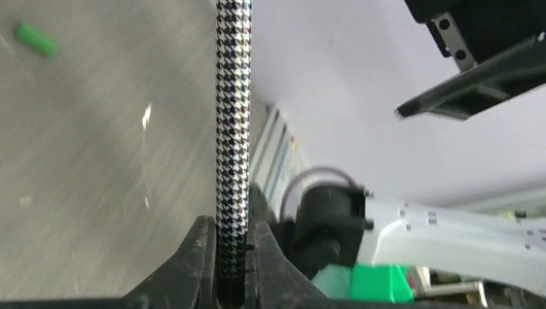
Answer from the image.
I need to know which is nearer the camera, pixel (138, 58) or pixel (107, 216).
A. pixel (107, 216)
B. pixel (138, 58)
A
I need to know which is nearer the camera, pixel (293, 104) or pixel (211, 250).
A. pixel (211, 250)
B. pixel (293, 104)
A
I need to know which is nearer the camera, pixel (300, 118) or pixel (93, 285).
A. pixel (300, 118)
B. pixel (93, 285)
B
